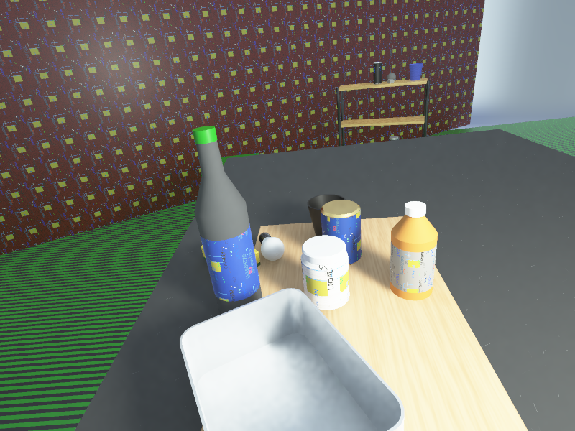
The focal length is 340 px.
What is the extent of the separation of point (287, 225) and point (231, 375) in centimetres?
42.8

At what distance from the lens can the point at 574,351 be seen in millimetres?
434

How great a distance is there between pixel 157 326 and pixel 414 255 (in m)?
0.425

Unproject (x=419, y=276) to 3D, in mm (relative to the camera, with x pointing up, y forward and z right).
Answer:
(-94, 528, 204)

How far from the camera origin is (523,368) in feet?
1.380

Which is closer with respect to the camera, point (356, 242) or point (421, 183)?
point (356, 242)

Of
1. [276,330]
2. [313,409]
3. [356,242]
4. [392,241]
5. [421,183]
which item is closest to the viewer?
[313,409]

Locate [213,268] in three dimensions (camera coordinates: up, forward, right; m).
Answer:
(-0.080, 0.516, -0.112)

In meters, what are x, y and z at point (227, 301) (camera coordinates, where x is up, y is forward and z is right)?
(-0.135, 0.536, -0.094)

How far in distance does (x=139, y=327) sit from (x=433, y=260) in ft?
1.588

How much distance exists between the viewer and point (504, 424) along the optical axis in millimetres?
365

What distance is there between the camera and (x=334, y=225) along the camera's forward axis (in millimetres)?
617

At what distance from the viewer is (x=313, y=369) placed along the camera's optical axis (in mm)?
449

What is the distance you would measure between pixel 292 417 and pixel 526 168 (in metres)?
0.988

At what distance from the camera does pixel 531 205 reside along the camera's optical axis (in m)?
0.790

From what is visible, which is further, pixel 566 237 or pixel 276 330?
pixel 566 237

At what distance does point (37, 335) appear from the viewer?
191.1cm

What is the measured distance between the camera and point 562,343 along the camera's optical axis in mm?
448

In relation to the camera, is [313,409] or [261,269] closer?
[313,409]

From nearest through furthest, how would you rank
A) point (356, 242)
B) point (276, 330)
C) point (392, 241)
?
point (276, 330) → point (392, 241) → point (356, 242)

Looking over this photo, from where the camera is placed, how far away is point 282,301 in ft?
1.576

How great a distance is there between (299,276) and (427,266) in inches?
8.96

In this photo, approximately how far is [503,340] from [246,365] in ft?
1.149
